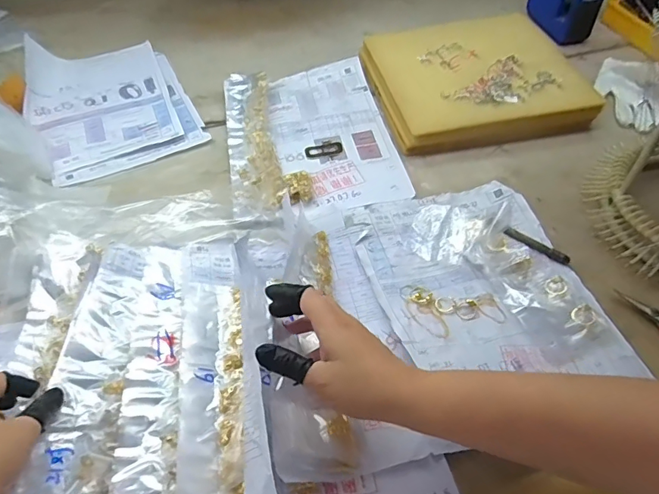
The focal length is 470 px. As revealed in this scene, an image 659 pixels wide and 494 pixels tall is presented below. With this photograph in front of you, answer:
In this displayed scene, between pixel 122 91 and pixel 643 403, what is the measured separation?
76.5 centimetres

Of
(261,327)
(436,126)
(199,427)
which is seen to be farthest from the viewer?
(436,126)

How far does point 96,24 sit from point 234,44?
11.05 inches

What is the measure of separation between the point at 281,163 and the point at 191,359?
0.303 metres

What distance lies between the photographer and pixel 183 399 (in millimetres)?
372

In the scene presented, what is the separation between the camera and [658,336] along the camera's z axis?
0.431 meters

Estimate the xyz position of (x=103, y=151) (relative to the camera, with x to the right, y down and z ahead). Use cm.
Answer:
(-30.5, -12.6, 64.2)

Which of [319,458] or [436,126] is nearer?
[319,458]

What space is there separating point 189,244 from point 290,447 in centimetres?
26.2

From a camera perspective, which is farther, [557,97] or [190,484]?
[557,97]

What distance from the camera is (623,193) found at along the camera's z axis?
1.670 feet

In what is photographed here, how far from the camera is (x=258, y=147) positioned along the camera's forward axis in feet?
1.967

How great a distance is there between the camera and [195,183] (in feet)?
1.943

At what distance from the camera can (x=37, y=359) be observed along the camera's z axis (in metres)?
0.408

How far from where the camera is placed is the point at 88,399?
0.383 metres

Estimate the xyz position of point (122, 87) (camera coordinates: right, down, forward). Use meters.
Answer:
(-0.323, -0.243, 0.750)

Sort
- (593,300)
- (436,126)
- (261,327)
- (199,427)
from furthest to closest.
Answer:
(436,126) → (593,300) → (261,327) → (199,427)

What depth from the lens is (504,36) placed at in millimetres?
727

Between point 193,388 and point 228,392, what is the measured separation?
0.030 m

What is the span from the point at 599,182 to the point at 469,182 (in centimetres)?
14.0

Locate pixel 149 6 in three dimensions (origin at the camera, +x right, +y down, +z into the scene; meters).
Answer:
(-0.354, -0.464, 0.961)

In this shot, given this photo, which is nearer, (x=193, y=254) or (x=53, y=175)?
(x=193, y=254)

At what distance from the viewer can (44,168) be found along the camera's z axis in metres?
0.598
